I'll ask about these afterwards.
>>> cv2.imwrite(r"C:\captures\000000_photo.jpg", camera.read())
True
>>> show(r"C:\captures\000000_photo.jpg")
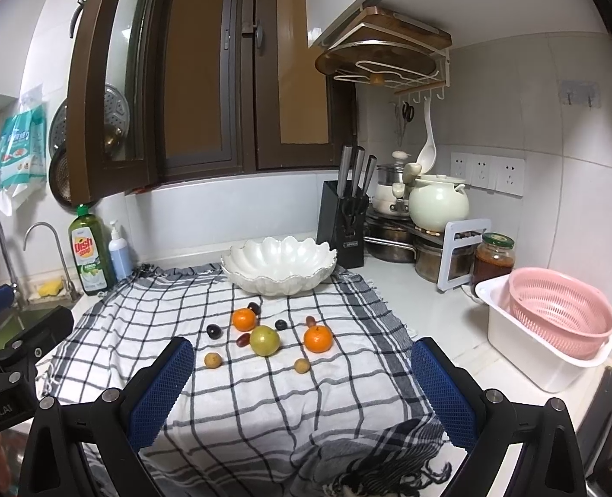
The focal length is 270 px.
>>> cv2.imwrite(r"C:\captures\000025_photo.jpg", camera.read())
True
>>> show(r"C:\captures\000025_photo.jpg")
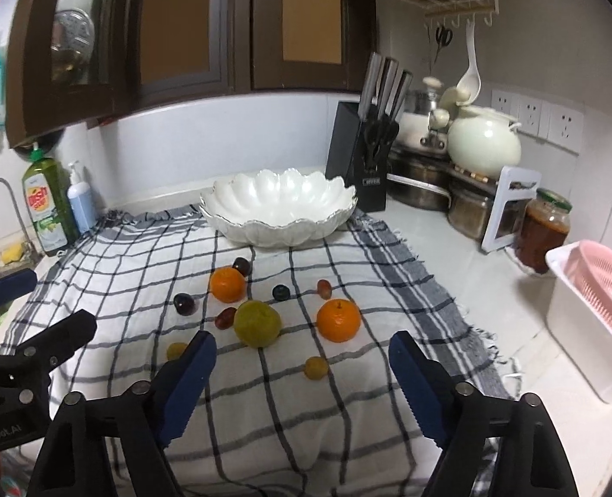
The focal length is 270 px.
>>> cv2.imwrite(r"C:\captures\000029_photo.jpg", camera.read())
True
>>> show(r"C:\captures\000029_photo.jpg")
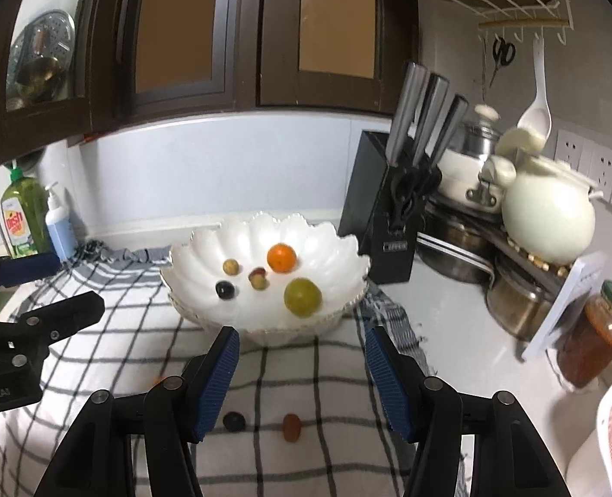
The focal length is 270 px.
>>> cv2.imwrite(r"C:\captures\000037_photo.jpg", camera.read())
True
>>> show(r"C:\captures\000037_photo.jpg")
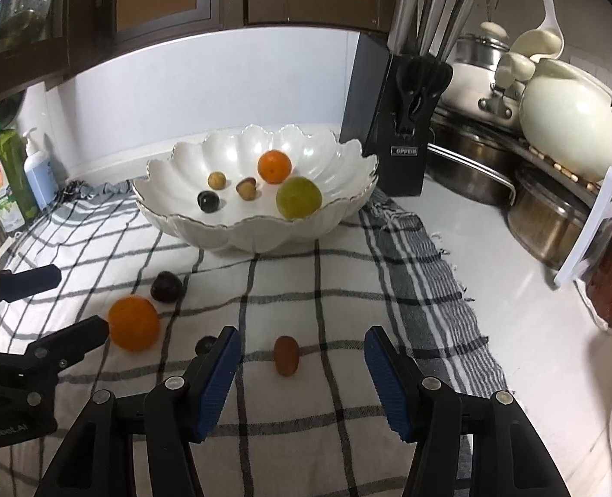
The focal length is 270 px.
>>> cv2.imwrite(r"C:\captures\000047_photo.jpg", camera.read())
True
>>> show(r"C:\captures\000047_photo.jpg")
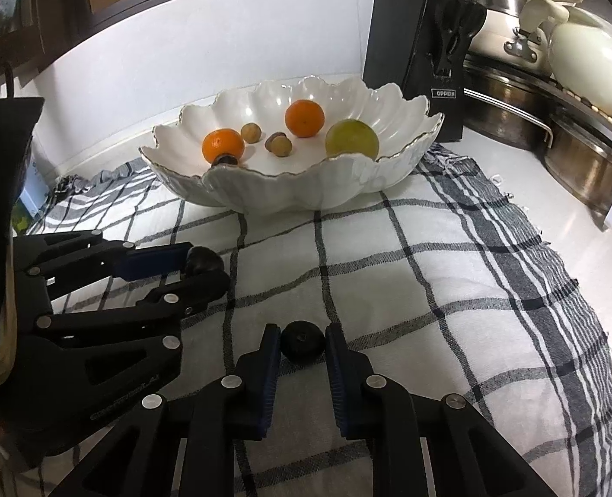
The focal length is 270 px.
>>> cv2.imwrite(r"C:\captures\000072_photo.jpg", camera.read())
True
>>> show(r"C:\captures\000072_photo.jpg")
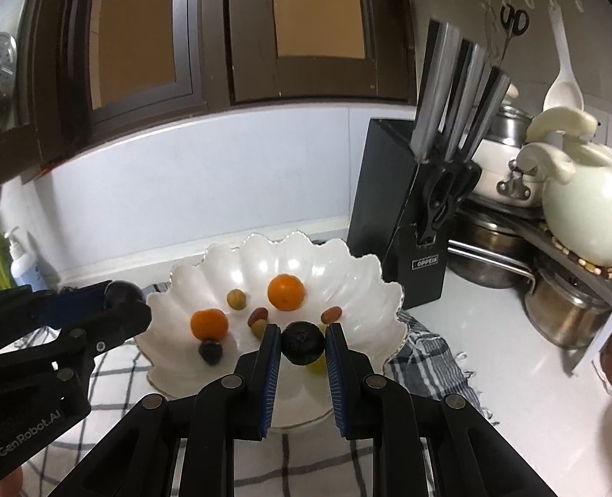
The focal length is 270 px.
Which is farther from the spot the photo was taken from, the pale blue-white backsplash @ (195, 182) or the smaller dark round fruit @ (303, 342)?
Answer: Between the pale blue-white backsplash @ (195, 182) and the smaller dark round fruit @ (303, 342), the more distant from the lens is the pale blue-white backsplash.
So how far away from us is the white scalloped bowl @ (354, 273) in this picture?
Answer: By my estimate, the white scalloped bowl @ (354, 273) is 33.2 cm from the camera.
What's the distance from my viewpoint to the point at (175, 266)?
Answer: In this image, the depth of the point at (175, 266) is roughly 31.7 cm.
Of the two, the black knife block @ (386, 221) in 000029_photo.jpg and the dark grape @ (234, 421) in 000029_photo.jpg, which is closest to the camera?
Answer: Comparing how far the black knife block @ (386, 221) in 000029_photo.jpg and the dark grape @ (234, 421) in 000029_photo.jpg are from the camera, the nearer is the dark grape.
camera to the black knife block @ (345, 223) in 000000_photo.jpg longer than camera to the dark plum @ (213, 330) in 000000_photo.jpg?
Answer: yep
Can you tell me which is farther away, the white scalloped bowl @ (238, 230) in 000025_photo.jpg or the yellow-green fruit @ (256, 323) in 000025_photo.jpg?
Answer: Comparing how far the white scalloped bowl @ (238, 230) in 000025_photo.jpg and the yellow-green fruit @ (256, 323) in 000025_photo.jpg are from the camera, the farther is the white scalloped bowl.
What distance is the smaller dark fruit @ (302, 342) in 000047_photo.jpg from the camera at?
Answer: The depth of the smaller dark fruit @ (302, 342) in 000047_photo.jpg is 11.8 cm.
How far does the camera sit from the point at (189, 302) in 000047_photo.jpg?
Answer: The distance from the camera to the point at (189, 302) in 000047_photo.jpg is 12.3 cm.
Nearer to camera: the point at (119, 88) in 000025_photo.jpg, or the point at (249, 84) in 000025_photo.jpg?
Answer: When the point at (119, 88) in 000025_photo.jpg and the point at (249, 84) in 000025_photo.jpg are compared by distance to the camera, the closer is the point at (119, 88) in 000025_photo.jpg.
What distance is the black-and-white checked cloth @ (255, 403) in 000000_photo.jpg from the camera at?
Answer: Looking through the camera, the black-and-white checked cloth @ (255, 403) in 000000_photo.jpg is about 30.7 cm away.
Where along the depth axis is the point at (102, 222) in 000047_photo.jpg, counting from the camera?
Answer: The range from the camera to the point at (102, 222) in 000047_photo.jpg is 24.8 cm.
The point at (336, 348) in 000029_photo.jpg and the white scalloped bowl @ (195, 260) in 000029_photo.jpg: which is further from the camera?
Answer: Depth comparison of the point at (336, 348) in 000029_photo.jpg and the white scalloped bowl @ (195, 260) in 000029_photo.jpg: the farther is the white scalloped bowl @ (195, 260) in 000029_photo.jpg.
